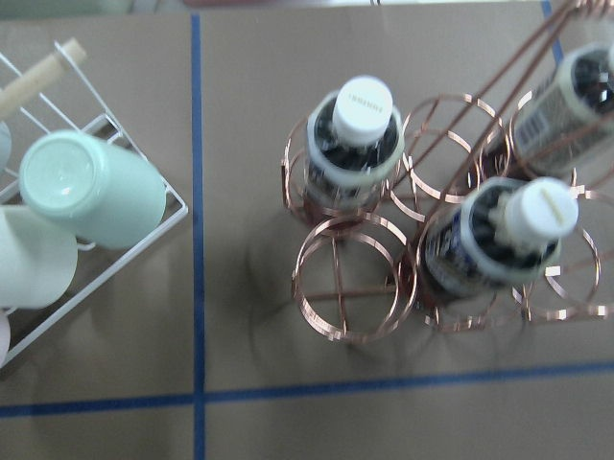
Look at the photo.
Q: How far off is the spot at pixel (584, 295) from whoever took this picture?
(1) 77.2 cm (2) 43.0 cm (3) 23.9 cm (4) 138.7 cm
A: (2)
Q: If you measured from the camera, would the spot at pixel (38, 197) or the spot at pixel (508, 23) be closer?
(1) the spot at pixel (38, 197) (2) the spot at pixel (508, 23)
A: (1)
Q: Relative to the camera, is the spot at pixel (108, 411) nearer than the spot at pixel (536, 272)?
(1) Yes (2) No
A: (2)
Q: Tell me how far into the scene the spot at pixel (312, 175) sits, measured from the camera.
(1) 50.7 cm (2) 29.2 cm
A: (2)
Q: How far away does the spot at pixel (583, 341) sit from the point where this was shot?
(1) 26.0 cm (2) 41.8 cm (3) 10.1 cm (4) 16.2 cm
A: (2)
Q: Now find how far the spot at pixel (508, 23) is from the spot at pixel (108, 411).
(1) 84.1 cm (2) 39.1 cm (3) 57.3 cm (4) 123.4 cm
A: (3)
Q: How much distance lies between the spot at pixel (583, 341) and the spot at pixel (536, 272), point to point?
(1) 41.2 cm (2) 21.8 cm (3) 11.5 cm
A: (2)
